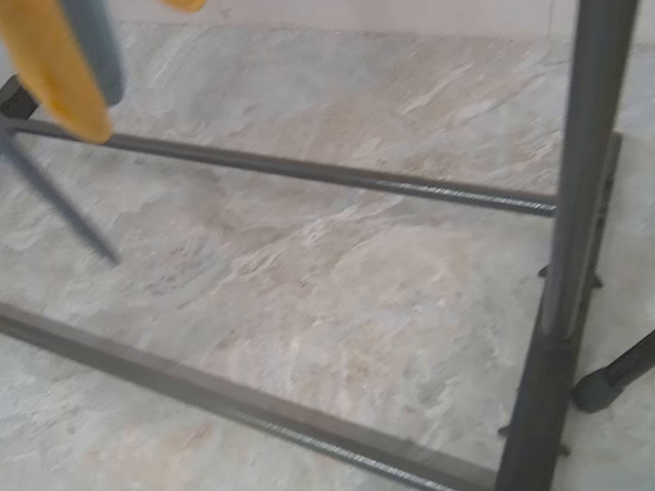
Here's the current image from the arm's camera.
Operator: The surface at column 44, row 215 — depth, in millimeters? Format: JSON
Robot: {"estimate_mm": 512}
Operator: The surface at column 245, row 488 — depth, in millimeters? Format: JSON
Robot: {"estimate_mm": 311}
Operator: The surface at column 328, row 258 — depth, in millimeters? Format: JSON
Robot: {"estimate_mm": 393}
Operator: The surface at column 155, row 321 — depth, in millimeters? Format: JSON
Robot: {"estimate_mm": 404}
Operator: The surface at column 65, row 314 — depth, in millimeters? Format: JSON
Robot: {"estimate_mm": 432}
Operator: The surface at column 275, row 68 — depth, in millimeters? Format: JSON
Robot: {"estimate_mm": 546}
